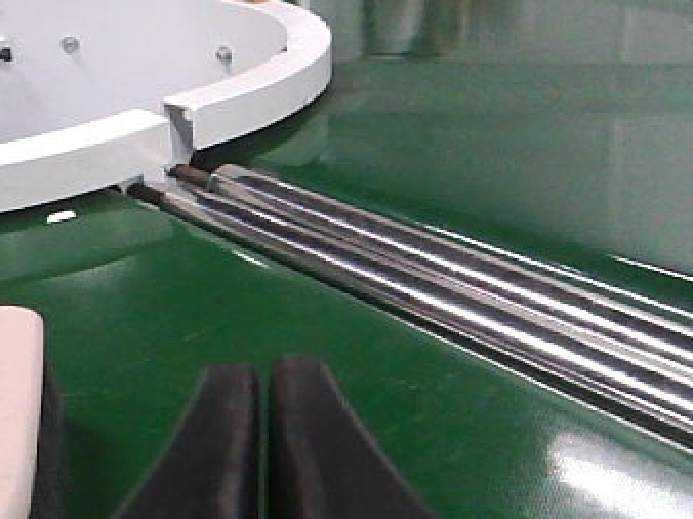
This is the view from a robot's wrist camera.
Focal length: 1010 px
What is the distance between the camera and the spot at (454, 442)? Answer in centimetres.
41.8
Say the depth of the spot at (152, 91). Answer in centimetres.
110.7
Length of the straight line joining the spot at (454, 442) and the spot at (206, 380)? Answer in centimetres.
30.7
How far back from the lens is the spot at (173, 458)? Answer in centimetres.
10.2
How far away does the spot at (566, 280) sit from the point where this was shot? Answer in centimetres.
55.0
